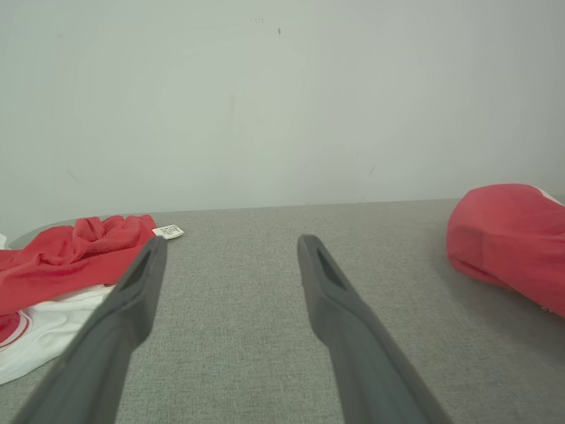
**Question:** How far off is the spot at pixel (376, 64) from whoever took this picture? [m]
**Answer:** I'd say 0.606 metres.

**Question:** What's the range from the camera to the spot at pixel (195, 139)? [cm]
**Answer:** 59.8 centimetres or so.

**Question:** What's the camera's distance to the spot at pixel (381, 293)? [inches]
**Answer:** The spot at pixel (381, 293) sits about 11.9 inches away.

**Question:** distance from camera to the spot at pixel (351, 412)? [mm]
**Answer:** Around 70 millimetres.

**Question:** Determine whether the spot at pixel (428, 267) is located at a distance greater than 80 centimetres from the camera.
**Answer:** nope

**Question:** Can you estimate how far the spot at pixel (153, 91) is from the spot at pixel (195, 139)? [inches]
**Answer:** Estimated: 4.2 inches.

